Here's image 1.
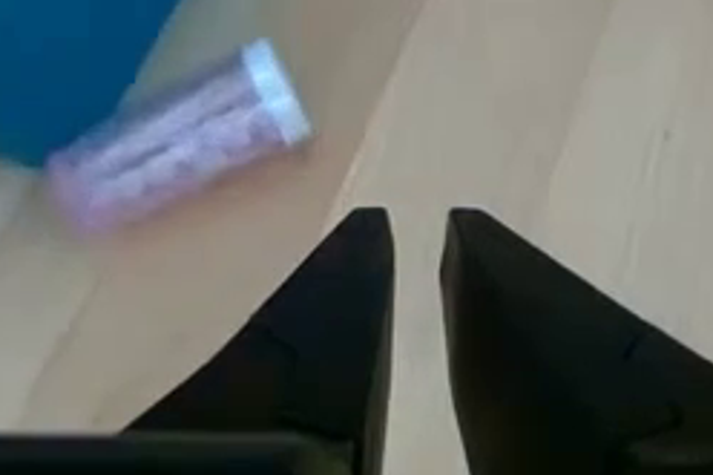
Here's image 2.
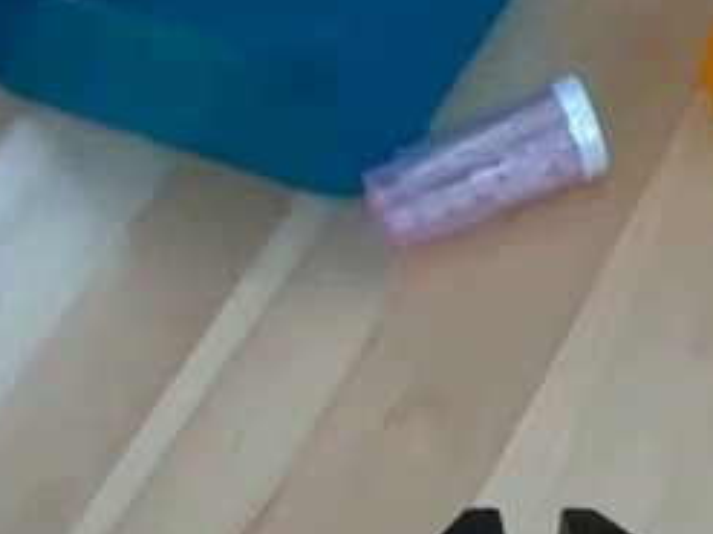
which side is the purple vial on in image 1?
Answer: left
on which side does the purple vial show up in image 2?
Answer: right
